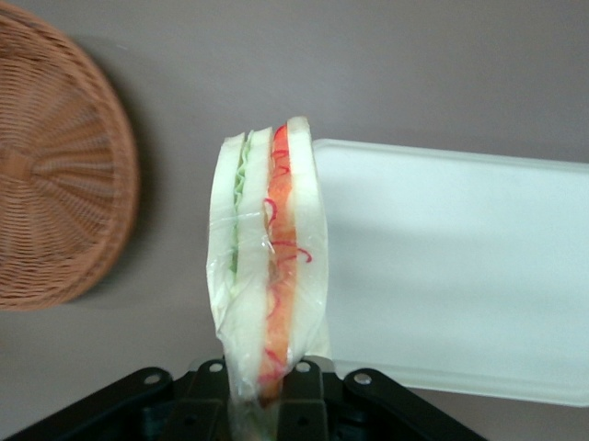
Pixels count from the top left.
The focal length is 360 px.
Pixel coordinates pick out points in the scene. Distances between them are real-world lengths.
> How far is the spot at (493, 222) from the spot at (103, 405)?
0.381 meters.
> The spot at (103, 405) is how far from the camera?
0.097 meters.
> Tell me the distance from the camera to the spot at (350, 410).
0.105 meters.
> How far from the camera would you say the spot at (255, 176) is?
0.169 meters.
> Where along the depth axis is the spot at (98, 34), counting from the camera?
0.358 meters.
